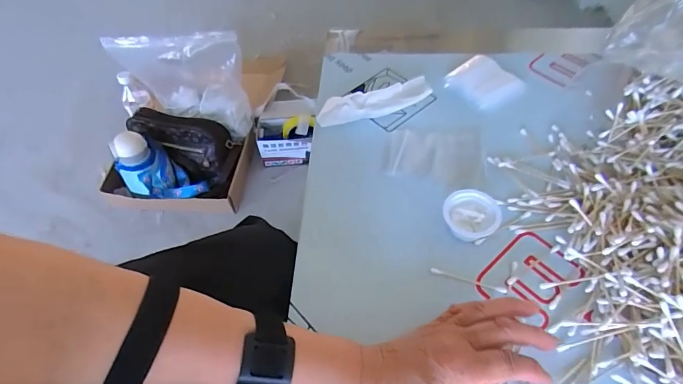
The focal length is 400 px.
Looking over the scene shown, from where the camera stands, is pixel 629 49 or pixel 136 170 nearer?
pixel 629 49

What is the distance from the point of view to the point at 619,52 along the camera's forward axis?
43.4 cm

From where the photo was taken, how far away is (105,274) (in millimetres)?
247

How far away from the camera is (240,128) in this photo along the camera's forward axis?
100.6 centimetres

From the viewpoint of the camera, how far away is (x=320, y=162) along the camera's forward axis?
47.1 centimetres

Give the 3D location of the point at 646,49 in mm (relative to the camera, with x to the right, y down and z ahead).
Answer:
(319, -149, 420)

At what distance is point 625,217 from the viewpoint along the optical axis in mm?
381

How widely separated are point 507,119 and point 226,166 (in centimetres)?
67.2

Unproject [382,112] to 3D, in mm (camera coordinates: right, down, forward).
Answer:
(51, -98, 496)

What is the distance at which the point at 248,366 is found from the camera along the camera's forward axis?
0.865 ft

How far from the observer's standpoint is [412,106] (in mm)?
517

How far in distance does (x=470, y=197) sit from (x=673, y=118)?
0.231 metres

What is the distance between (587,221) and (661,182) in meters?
0.099

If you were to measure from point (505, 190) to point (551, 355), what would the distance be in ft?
0.558

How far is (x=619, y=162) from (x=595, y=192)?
5.7cm

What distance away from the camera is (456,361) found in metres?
0.281

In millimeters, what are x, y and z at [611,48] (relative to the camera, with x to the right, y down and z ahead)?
(294, -156, 436)

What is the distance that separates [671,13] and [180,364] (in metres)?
0.529

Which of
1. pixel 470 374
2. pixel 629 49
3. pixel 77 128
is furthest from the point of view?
pixel 77 128

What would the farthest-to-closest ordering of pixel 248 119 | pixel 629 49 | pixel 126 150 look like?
pixel 248 119, pixel 126 150, pixel 629 49

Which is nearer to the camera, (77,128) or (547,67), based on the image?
(547,67)

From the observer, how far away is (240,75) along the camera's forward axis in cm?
121.2

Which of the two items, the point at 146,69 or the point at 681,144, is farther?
the point at 146,69
